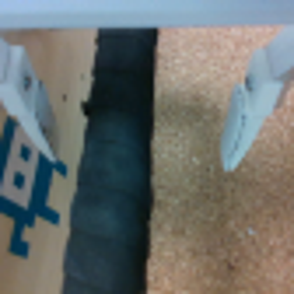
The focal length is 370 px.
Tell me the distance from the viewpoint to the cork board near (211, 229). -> I'd estimate 0.271 m.
